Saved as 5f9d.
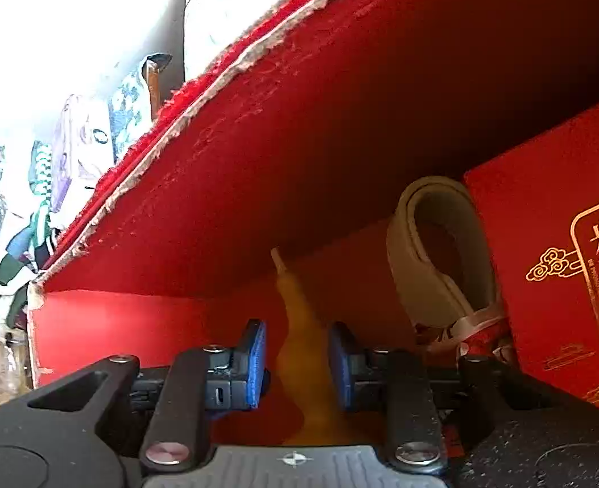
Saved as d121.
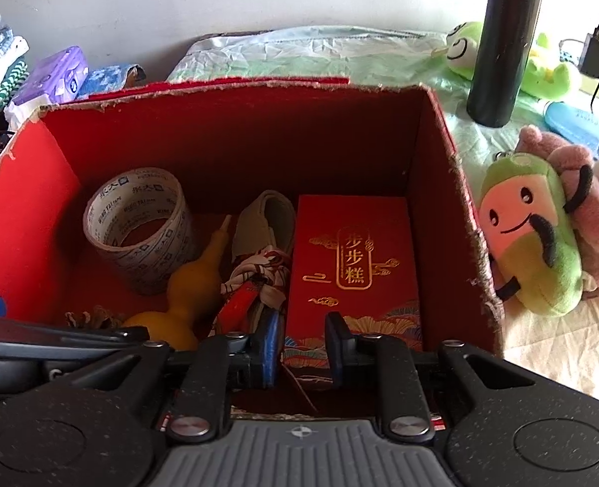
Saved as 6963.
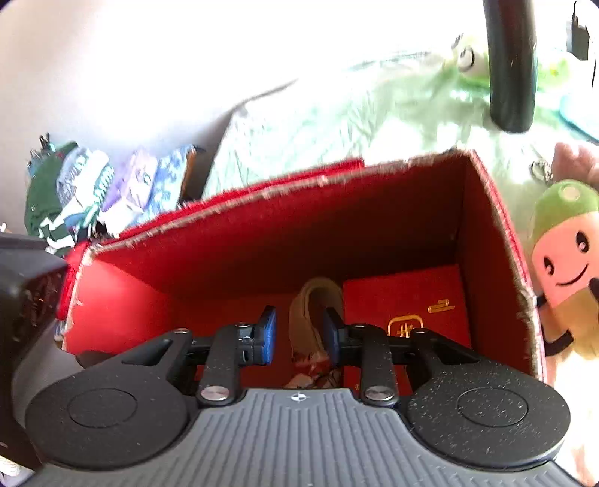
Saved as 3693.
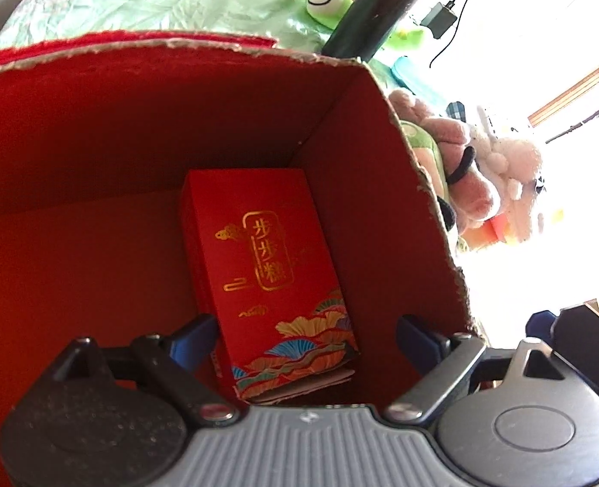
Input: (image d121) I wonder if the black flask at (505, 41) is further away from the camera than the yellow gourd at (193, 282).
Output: Yep
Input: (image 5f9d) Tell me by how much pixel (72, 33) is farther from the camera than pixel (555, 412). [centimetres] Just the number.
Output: 48.8
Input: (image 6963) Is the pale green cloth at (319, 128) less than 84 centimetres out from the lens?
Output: Yep
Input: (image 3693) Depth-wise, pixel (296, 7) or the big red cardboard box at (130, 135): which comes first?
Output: big red cardboard box at (130, 135)
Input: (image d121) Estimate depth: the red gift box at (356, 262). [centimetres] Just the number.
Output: 24.1
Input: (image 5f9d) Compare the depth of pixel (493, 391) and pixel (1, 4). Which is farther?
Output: pixel (1, 4)
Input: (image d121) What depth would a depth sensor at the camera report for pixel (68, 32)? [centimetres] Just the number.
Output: 56.6
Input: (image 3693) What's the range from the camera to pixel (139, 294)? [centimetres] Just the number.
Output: 18.4
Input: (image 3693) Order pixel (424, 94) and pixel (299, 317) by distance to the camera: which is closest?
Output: pixel (299, 317)
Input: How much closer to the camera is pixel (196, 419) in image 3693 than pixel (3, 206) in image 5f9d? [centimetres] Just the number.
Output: 54.5
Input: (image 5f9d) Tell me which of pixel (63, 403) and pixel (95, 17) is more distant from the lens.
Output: pixel (95, 17)
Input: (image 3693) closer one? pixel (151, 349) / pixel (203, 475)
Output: pixel (203, 475)
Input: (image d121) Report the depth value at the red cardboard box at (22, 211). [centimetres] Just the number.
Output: 22.5
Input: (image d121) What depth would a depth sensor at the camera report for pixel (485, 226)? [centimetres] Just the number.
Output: 27.2
